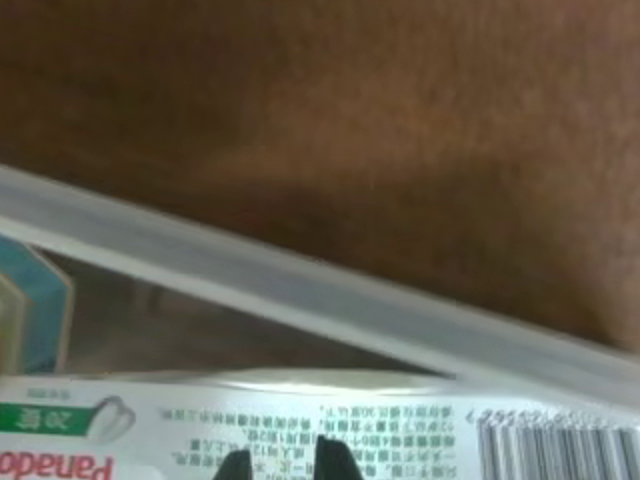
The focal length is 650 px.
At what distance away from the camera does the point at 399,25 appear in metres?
0.162

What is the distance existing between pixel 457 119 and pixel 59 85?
0.101 meters

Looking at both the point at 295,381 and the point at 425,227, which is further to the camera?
the point at 425,227

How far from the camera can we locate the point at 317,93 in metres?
0.163

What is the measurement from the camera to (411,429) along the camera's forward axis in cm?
11.5

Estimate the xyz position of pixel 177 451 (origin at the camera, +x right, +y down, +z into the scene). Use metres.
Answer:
(-0.026, 0.038, 0.113)

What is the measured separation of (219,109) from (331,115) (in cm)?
2.8

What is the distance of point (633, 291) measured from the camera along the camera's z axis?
0.544 ft

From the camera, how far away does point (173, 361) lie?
0.166 metres

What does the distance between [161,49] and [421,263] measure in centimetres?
8.5

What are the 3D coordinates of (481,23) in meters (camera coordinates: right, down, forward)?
(0.039, -0.053, 0.162)

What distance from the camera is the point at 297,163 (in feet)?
0.537

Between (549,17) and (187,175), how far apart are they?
3.79 inches

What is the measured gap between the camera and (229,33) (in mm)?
162

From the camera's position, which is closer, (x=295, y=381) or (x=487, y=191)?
(x=295, y=381)

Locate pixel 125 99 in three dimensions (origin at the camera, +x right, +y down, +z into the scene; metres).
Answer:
(-0.050, -0.036, 0.162)

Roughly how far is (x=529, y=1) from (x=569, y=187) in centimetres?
4.6

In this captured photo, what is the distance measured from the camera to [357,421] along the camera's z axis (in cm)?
11.5

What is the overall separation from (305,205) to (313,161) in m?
0.011

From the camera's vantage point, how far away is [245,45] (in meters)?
0.162
